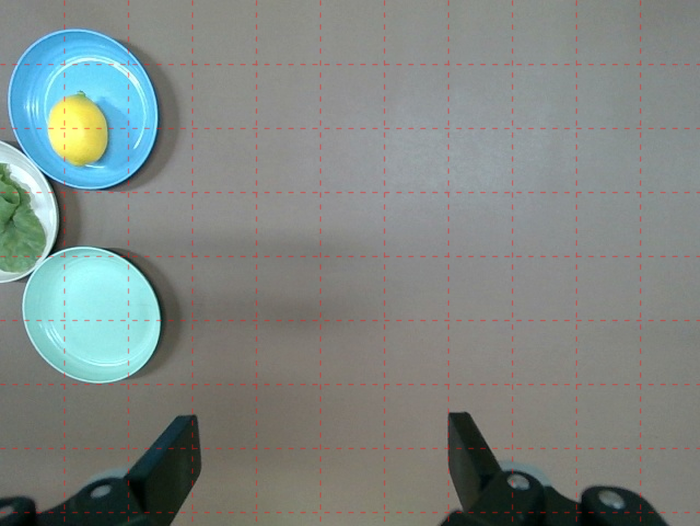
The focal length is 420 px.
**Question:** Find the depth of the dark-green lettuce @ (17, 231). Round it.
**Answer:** Roughly 0.58m.

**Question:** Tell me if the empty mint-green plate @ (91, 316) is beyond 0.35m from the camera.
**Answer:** Yep.

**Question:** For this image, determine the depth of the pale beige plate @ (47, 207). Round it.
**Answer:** Roughly 0.58m.

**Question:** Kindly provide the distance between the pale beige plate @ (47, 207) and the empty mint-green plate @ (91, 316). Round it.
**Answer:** Roughly 0.16m.

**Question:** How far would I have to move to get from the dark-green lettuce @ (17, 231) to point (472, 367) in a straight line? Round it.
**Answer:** Roughly 0.66m.

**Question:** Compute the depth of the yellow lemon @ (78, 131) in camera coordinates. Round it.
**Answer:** Roughly 0.51m.

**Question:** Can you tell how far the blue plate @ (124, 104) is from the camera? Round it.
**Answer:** Roughly 0.56m.

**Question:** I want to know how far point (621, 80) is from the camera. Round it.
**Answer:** Roughly 0.53m.

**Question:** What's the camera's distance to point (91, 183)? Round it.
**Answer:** Roughly 0.57m.

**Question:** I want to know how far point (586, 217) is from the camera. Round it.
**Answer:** Roughly 0.56m.

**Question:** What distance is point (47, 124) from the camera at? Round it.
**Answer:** Roughly 0.56m.

